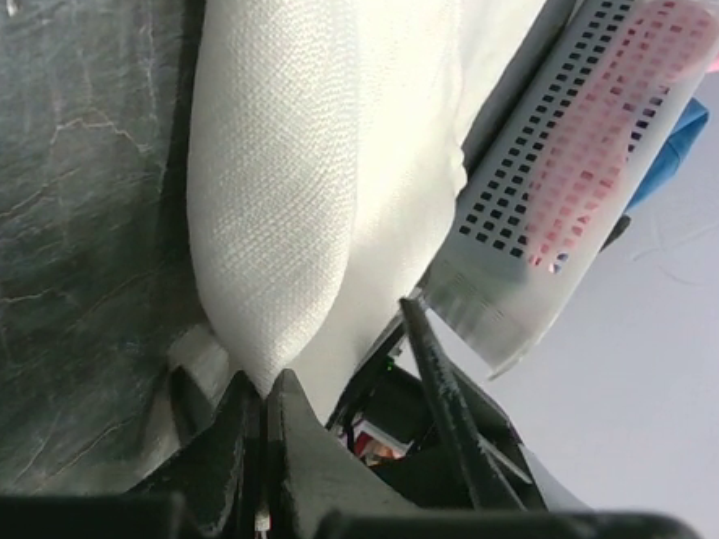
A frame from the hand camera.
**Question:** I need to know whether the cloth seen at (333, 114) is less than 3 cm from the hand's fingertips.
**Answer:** No

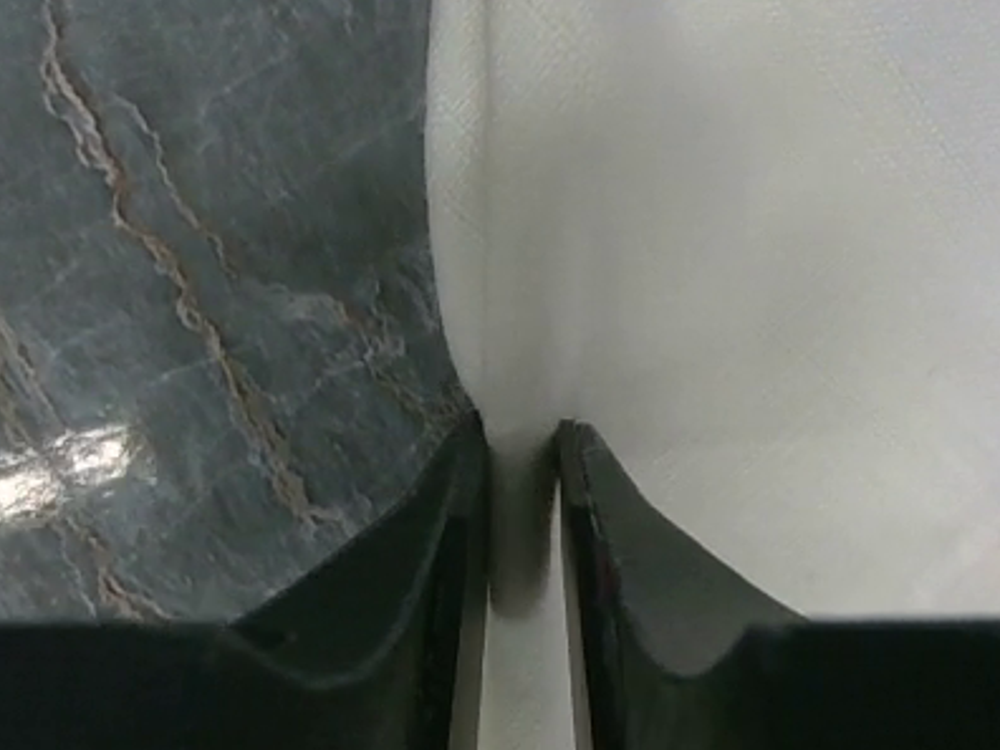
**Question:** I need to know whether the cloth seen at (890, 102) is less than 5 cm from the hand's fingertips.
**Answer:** No

